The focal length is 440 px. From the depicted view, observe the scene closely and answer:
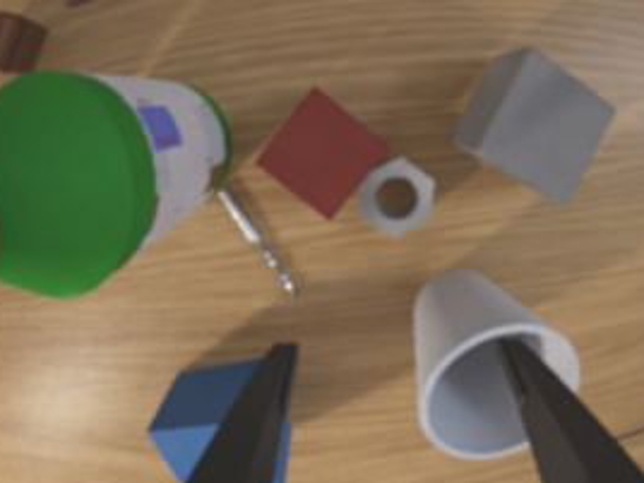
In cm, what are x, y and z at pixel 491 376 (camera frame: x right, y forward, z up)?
(8.3, 19.8, -6.7)

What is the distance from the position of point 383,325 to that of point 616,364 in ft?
0.538

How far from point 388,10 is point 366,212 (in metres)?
0.096

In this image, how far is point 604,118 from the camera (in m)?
0.147

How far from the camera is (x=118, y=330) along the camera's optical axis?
0.241m

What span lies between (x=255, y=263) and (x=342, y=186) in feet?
0.245

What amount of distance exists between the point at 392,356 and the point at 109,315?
0.167 meters

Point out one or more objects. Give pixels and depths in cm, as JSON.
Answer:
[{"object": "bottle", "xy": [54, 186], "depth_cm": 8.7}, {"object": "cup", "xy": [476, 378], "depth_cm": 20.2}, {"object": "nut", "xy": [397, 217], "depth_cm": 20.0}, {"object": "cube", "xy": [323, 154], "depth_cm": 16.7}]

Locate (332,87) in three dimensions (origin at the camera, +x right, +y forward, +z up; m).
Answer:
(0.004, 0.196, 0.071)

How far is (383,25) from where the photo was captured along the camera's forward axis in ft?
0.608

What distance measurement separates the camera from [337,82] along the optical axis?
0.639 ft

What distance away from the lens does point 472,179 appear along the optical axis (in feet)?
0.673

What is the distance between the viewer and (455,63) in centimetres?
18.9

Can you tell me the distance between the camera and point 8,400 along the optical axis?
269mm

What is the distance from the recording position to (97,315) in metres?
0.239
